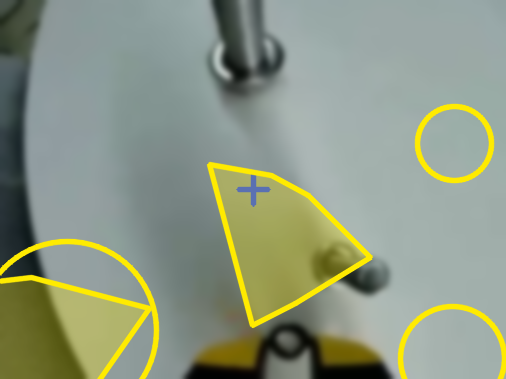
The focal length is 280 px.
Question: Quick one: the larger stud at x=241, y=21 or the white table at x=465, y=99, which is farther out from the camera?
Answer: The white table.

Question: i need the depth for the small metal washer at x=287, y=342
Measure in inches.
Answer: About 4 inches from the camera.

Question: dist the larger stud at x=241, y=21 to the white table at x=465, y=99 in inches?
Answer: ~6 inches

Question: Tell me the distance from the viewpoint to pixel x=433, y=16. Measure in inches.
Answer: About 6 inches from the camera.

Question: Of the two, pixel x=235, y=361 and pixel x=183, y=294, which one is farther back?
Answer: Looks like pixel x=183, y=294.

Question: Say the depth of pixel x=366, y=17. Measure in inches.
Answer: The camera is 6 inches from pixel x=366, y=17.

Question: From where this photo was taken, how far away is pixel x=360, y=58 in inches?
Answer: Looks like 6 inches.

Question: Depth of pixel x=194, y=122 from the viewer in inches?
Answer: It's roughly 6 inches from the lens.

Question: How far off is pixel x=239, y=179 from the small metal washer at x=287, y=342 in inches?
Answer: I get 3 inches.

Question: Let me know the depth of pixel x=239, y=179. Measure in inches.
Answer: 5 inches, roughly.

